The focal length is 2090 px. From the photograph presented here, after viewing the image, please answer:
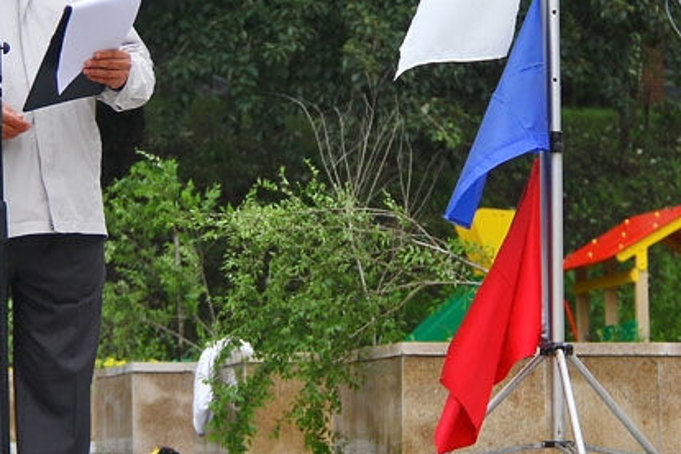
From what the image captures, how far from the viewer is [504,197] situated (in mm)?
29232

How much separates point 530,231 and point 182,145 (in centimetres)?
2084

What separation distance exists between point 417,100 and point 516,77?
46.1ft

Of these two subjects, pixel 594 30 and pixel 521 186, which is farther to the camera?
pixel 521 186

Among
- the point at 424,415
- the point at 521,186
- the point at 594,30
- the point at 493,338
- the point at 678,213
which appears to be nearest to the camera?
the point at 493,338

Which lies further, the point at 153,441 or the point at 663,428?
the point at 153,441

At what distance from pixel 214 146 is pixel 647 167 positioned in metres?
6.78

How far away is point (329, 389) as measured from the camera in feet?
37.9

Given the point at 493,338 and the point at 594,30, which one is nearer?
the point at 493,338

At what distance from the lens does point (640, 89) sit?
25.9 meters

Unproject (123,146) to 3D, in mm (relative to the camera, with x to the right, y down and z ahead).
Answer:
(-2472, -918, 23790)

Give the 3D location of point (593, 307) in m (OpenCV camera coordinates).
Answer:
(2.78, 0.88, 22.95)

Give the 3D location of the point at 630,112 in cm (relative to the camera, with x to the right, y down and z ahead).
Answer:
(341, -135, 2451)

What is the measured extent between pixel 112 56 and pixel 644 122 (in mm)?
26692

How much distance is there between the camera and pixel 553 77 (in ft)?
25.1

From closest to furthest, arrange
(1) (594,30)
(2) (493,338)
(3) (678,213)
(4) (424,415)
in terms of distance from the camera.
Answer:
(2) (493,338) < (4) (424,415) < (3) (678,213) < (1) (594,30)

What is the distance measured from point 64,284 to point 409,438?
5.35 meters

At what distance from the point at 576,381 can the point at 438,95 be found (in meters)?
11.8

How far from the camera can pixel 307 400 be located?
11.5 metres

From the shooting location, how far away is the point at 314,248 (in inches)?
452

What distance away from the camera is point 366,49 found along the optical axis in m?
20.9

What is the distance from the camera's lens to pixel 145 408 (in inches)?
594

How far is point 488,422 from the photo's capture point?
11.0m
